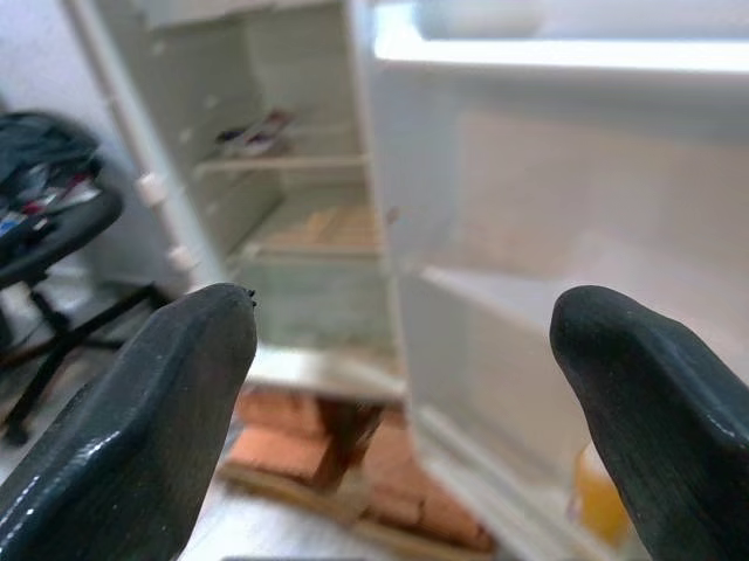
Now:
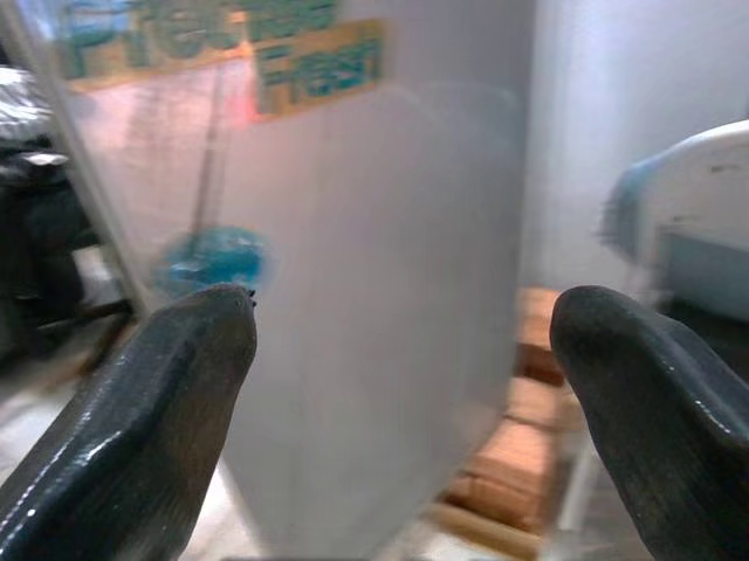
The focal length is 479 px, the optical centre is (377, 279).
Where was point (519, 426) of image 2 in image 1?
hidden
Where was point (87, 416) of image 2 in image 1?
on the gripper
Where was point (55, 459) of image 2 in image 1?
on the gripper
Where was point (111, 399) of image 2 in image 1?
on the gripper
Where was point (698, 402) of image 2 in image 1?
on the gripper
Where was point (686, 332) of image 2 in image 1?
on the gripper
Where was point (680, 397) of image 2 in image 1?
on the gripper
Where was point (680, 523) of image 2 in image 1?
on the gripper
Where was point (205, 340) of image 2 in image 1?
on the gripper
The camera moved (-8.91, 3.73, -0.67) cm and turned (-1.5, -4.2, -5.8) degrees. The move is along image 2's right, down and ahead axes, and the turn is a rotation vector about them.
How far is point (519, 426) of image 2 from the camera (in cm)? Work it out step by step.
Match in image 1: hidden, so can't triangulate
Depth by eye ≈ 81.6 cm
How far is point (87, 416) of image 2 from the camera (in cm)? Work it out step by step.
Match in image 1: it moves with the camera, so can't triangulate
Depth by eye ≈ 5.8 cm
